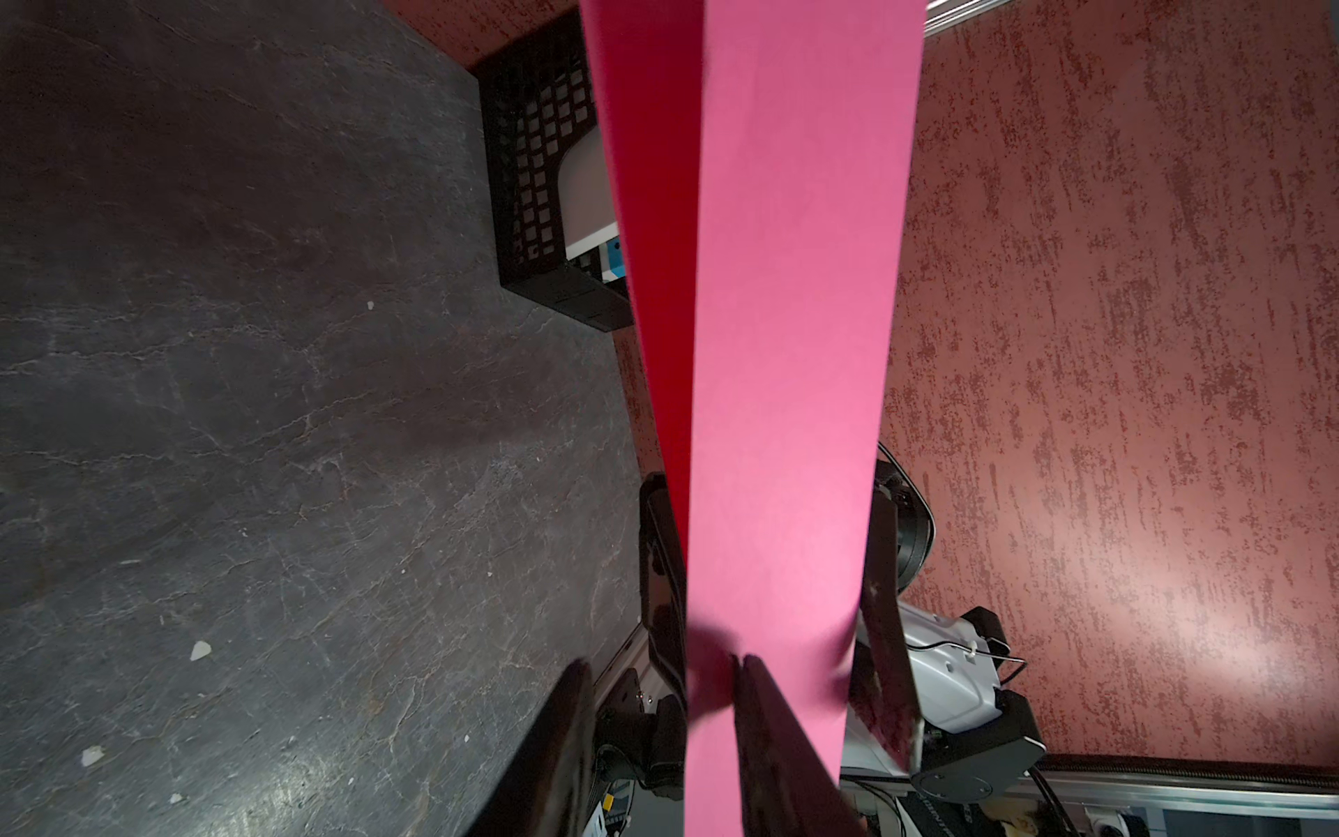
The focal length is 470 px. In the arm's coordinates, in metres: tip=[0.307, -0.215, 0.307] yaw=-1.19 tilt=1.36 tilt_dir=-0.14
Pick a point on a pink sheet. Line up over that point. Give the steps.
Pink sheet: at (811, 74)
Where the gripper would land: (665, 681)
Gap right in the image ≈ -0.066 m (measured in the arm's xy plane; from this camera angle, the point appears right of the landing spot)
Gap up in the image ≈ 0.056 m
Image right, in the arm's axes = (cos(yaw), sin(yaw)) = (cos(-1.19), sin(-1.19)) = (0.372, -0.928)
Image up, in the arm's axes = (-sin(yaw), cos(yaw)) = (0.928, 0.372)
Move = gap right × image right + gap up × image up = -0.066 × (0.372, -0.928) + 0.056 × (0.928, 0.372) = (0.027, 0.082) m
Target = tip + move = (0.307, -0.215) + (0.027, 0.082) = (0.334, -0.133) m
Distance to move = √(0.027² + 0.082²) = 0.086 m
Lined up before the move (within 0.02 m)? 0.086 ≥ 0.02, so no
